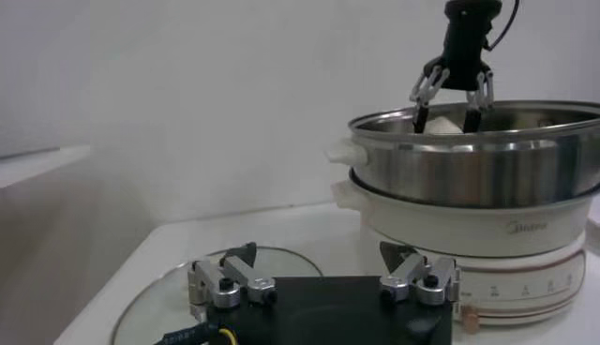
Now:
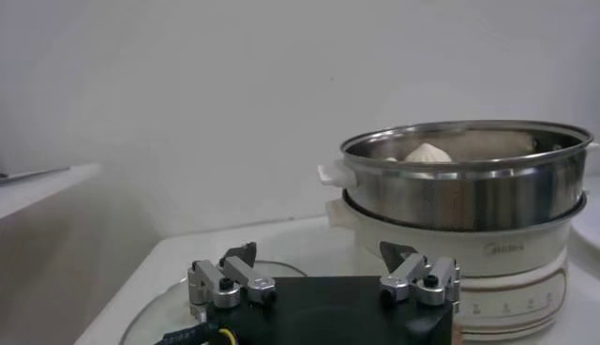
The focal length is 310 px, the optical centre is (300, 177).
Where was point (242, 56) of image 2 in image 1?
[242, 35]
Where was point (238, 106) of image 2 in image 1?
[238, 87]
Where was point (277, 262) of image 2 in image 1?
[278, 247]
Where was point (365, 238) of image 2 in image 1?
[374, 218]
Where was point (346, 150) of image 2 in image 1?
[355, 127]
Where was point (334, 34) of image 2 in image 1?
[338, 13]
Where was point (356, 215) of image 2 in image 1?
[365, 194]
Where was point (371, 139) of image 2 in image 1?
[380, 120]
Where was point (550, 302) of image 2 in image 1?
[570, 284]
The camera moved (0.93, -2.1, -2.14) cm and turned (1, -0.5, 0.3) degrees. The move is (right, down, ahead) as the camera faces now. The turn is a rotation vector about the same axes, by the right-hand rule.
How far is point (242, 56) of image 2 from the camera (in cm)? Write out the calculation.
Match in image 1: (242, 35)
Lens distortion: small
Without the rotation = (242, 35) rotated by (-1, 0.5, -0.3) degrees = (245, 42)
Disparity in y = 42 - 56 = -14 px
Pixels from centre = 42 - 177 = -135 px
Depth = (focal length * move down - pixels from centre * move ahead) / disparity = (310 * (-2.1) - (-135) * (-2.14)) / (-14) = (-651 - 288.9) / (-14) = -939.9 / (-14) = 67.1 cm
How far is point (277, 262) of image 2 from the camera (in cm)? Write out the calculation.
Match in image 1: (278, 247)
Lens distortion: small
Without the rotation = (278, 247) rotated by (-1, 0.5, -0.3) degrees = (281, 253)
Disparity in y = 253 - 262 = -9 px, too small to triangulate
Estimated depth ≈ 57.2 cm
